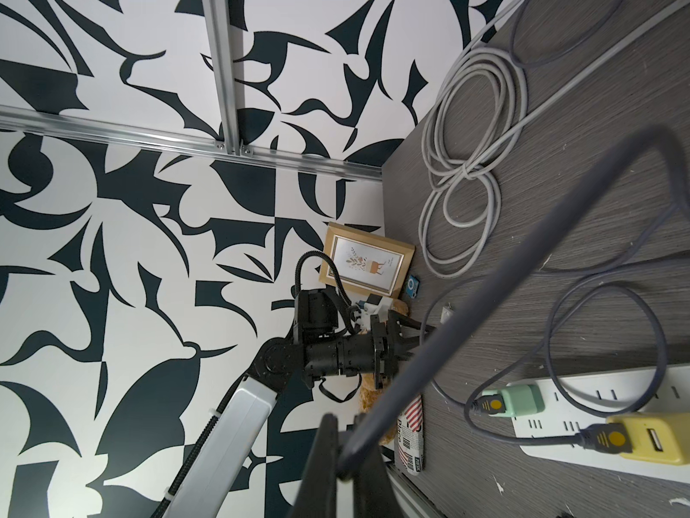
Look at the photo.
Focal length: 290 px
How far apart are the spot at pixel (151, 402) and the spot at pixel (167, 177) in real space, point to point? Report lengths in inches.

18.4 in or so.

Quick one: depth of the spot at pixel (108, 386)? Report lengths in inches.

The spot at pixel (108, 386) sits about 23.1 in away.

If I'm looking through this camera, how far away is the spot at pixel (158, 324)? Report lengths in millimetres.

It's about 634 mm away.

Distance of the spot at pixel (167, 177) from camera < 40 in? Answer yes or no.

yes

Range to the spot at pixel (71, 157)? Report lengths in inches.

Roughly 25.3 in.

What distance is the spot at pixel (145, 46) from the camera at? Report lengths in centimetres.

48.2 cm, roughly.

